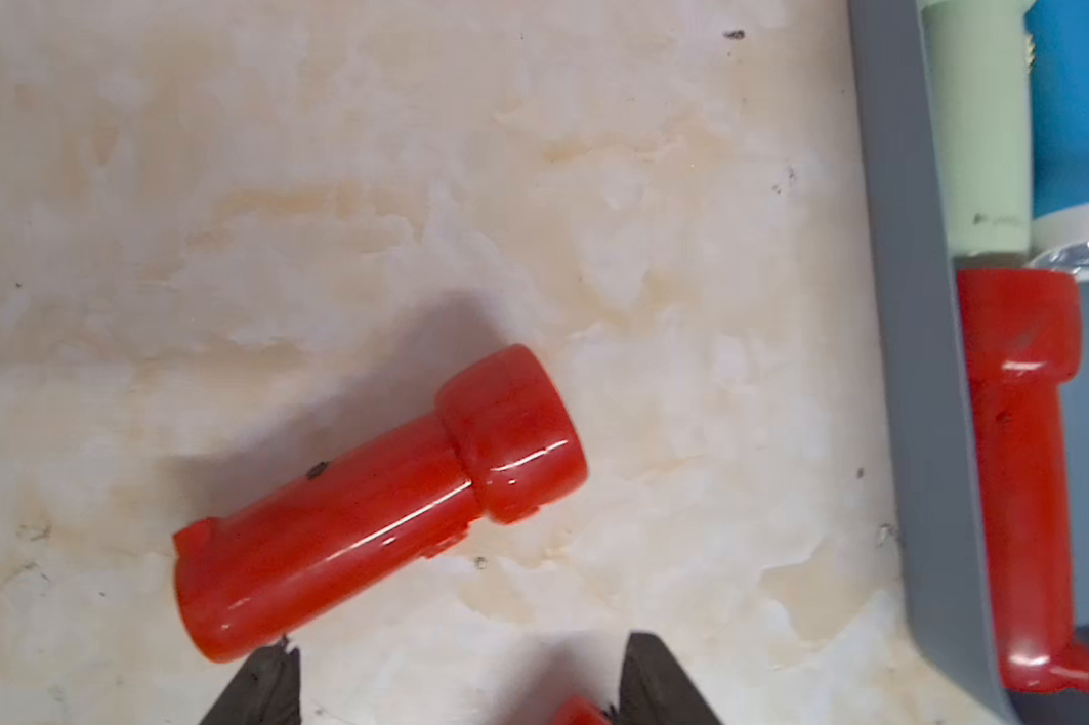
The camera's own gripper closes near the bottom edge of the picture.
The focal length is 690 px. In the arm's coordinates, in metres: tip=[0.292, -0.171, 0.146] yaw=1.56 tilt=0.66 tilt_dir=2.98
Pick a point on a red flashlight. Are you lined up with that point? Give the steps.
Red flashlight: pixel (491, 454)
Where the gripper would land, going straight down: (406, 556)
Error right in the picture ≈ 0.023 m
Error up in the picture ≈ 0.026 m
Picture right, in the arm's axes = (cos(yaw), sin(yaw)) = (cos(1.56), sin(1.56)) = (0.011, 1.000)
Picture up, in the arm's axes = (-sin(yaw), cos(yaw)) = (-1.000, 0.011)
Move = error right · picture right + error up · picture up = 0.023 · (0.011, 1.000) + 0.026 · (-1.000, 0.011) = (-0.026, 0.023) m
Goal = tip + move = (0.292, -0.171) + (-0.026, 0.023) = (0.266, -0.148) m
Distance to move = √((-0.026)² + 0.023²) = 0.035 m
Lined up (within 0.02 m)? 0.035 ≥ 0.02, so no
